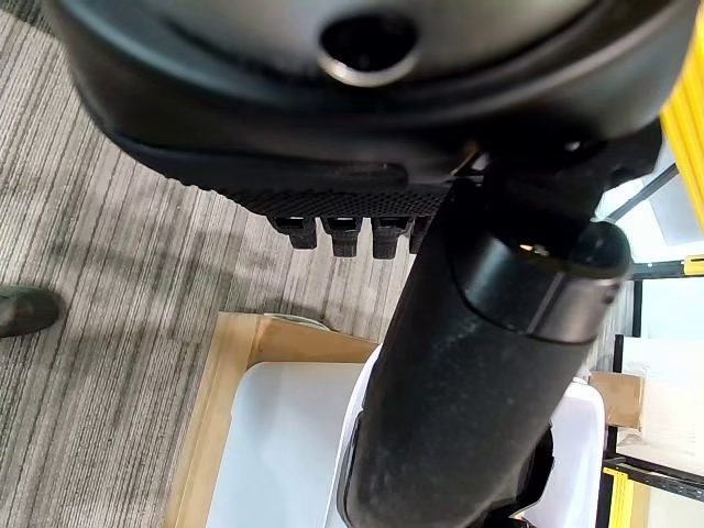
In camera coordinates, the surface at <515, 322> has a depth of 6 cm.
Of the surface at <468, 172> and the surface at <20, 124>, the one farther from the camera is the surface at <20, 124>.
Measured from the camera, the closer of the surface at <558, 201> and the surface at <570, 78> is the surface at <570, 78>.
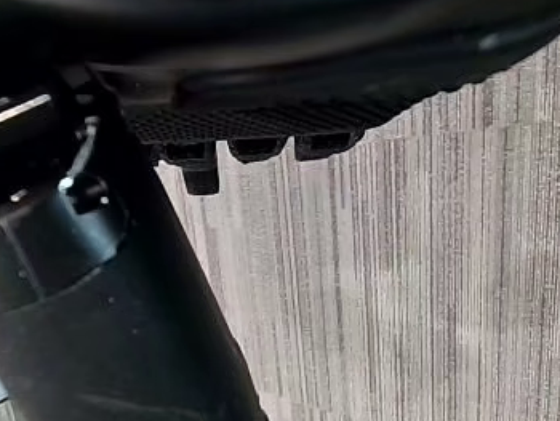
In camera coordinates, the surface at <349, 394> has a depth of 76 cm.
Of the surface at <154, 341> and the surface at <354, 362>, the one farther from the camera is the surface at <354, 362>.
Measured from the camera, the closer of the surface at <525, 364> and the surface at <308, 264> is the surface at <525, 364>.
